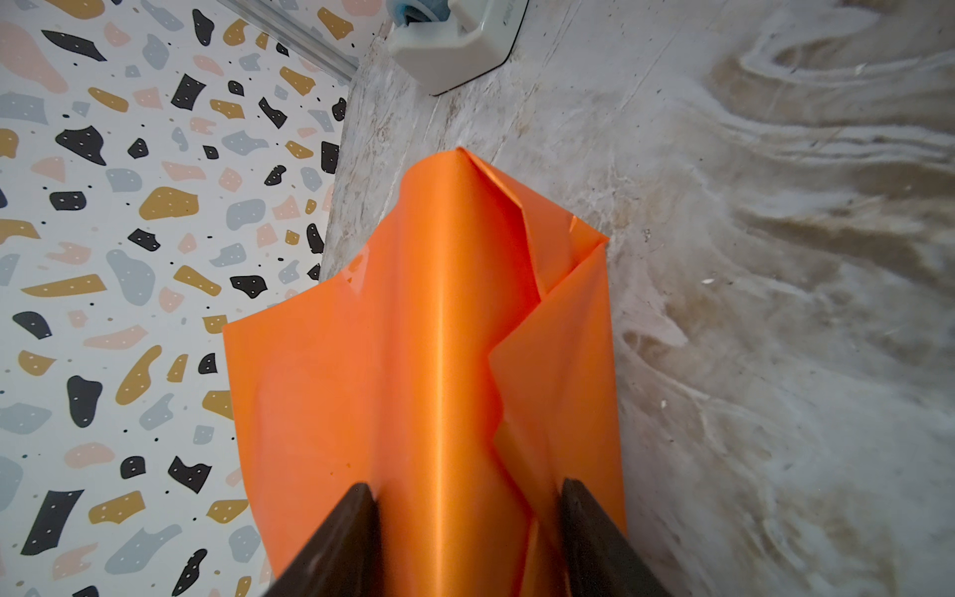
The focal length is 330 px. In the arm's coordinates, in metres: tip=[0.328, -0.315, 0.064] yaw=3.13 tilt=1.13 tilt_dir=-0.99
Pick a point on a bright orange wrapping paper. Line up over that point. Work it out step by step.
Bright orange wrapping paper: at (426, 378)
Where the gripper would land: (580, 488)
Offset right in the picture ~ 0.020 m (measured parallel to the ground, though from here the point appears left of the landing spot)
Offset up in the picture ~ 0.026 m
Picture right, in the arm's axes = (cos(yaw), sin(yaw)) = (cos(3.13), sin(3.13)) = (-1.000, 0.012)
Picture up, in the arm's axes = (-sin(yaw), cos(yaw)) = (-0.012, -1.000)
Move = offset right * picture right + offset up * picture up = 0.020 * (-1.000, 0.012) + 0.026 * (-0.012, -1.000) = (-0.020, -0.026) m
New position = tip + move = (0.328, -0.315) + (-0.020, -0.026) = (0.308, -0.341) m
Length of the move = sqrt((-0.020)**2 + (-0.026)**2) = 0.033 m
Lined up before the move (within 0.02 m)? 0.033 >= 0.02, so no
